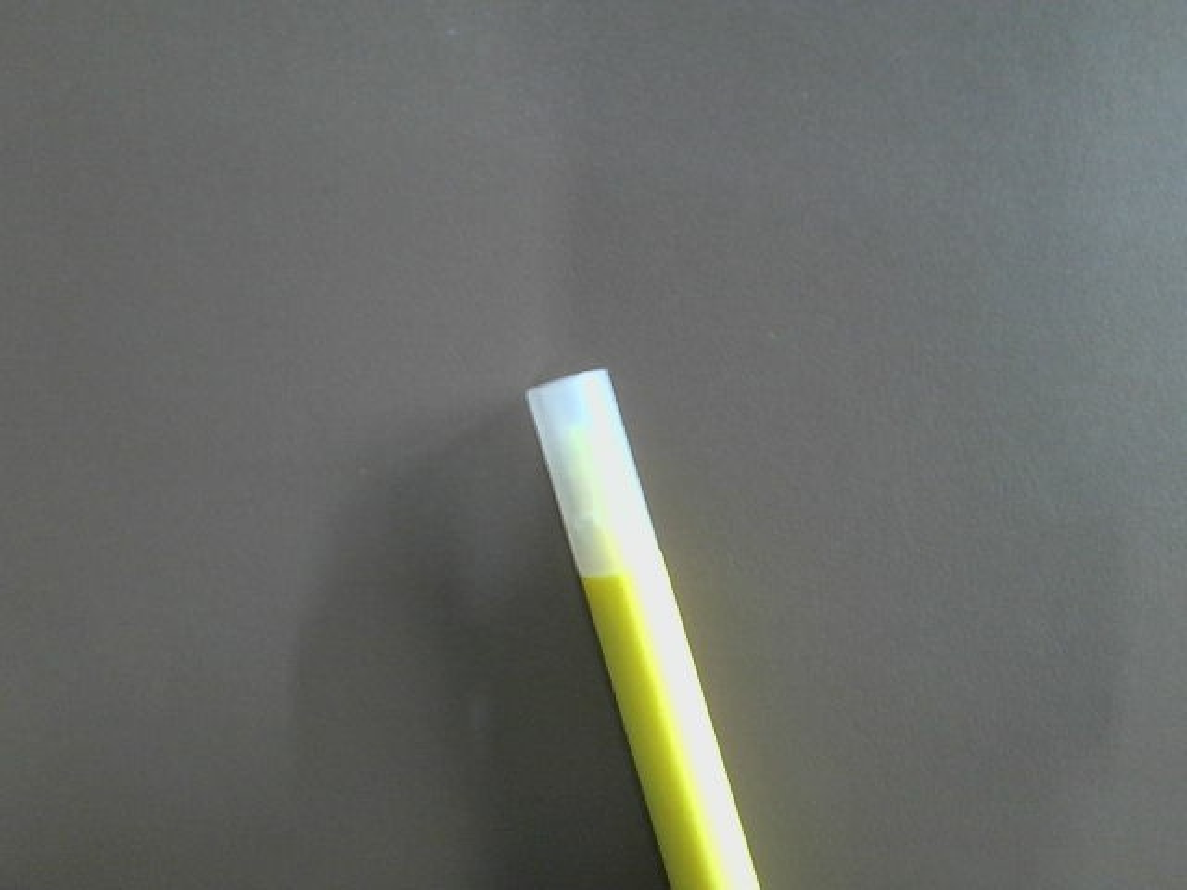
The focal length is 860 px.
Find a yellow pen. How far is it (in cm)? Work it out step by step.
Location: (575, 408)
Opposite edges: (602, 649), (681, 626)
Span in the image = sqrt((681 - 602)^2 + (649 - 626)^2) = 82 px
True span ≈ 1.5 cm
Depth = focal length * true span / span in the image = 860 * 1.5 / 82 = 15.7 cm
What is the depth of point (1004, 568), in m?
0.165
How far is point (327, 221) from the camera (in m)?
0.162
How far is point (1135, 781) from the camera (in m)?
0.165
